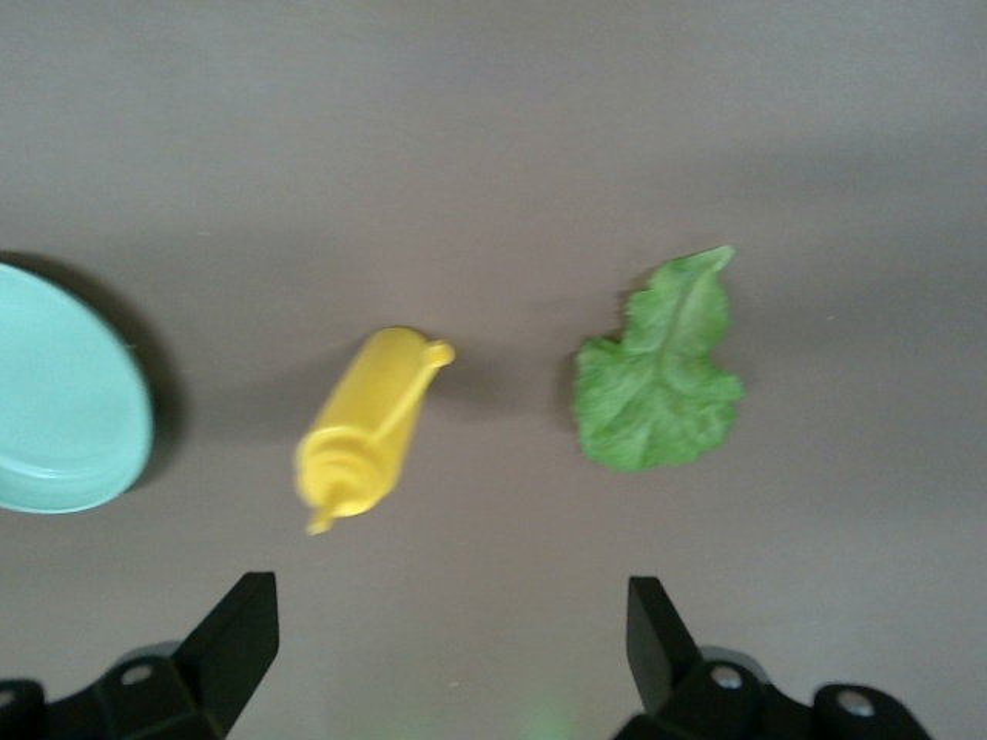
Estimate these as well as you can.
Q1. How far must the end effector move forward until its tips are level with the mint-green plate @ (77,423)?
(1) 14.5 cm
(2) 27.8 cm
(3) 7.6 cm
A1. (2) 27.8 cm

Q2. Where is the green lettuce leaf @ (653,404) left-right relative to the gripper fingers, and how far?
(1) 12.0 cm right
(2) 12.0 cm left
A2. (1) 12.0 cm right

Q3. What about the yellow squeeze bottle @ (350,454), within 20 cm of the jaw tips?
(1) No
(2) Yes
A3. (2) Yes

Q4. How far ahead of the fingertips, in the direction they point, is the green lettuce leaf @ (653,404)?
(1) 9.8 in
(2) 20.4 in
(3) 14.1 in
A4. (1) 9.8 in

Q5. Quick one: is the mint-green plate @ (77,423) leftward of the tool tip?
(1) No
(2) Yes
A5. (2) Yes

